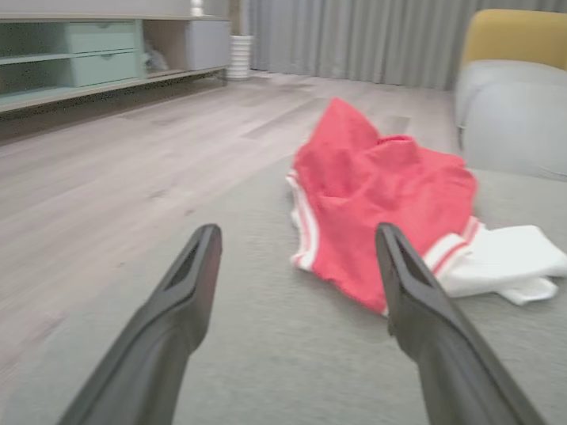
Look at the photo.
Question: quick check: pixel x=373, y=99 or pixel x=9, y=50 closer to cam?
Answer: Pixel x=373, y=99 and pixel x=9, y=50 differ in depth, and the closer of them is pixel x=9, y=50.

Question: Okay, pixel x=164, y=54 versus pixel x=418, y=39: which one's closer to the camera?
Answer: For pixel x=164, y=54 versus pixel x=418, y=39, closer to the camera is pixel x=164, y=54.

Question: In this picture, how far from the camera is pixel x=359, y=68? (Unit: centimeters)
Answer: From where the picture was taken, pixel x=359, y=68 is about 377 cm away.

Question: Compute the depth of pixel x=279, y=57 in camera coordinates. (Unit: centimeters)
Answer: Pixel x=279, y=57 lies at roughly 401 cm from the camera.

Question: What is the true 3D distance from pixel x=537, y=228 to pixel x=418, y=39? (Unit: centimeters)
Answer: The actual distance between pixel x=537, y=228 and pixel x=418, y=39 is close to 369 cm.

